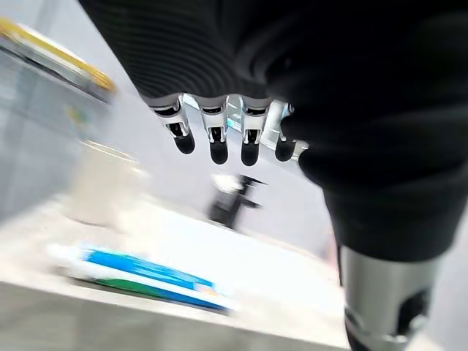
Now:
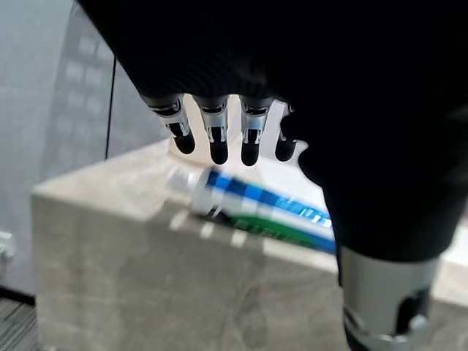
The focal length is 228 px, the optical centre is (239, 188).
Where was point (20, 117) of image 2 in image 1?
out of view
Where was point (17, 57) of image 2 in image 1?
out of view
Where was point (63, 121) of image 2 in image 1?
out of view
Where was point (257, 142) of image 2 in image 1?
on the gripper
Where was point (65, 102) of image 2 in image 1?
out of view
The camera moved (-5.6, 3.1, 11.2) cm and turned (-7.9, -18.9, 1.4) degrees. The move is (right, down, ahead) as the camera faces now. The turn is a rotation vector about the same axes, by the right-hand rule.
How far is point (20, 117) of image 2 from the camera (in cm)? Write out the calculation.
Same point in image 1: out of view, so can't triangulate
Estimated depth ≈ 61.3 cm
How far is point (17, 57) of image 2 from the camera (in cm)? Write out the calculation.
Same point in image 1: out of view, so can't triangulate
Estimated depth ≈ 56.0 cm
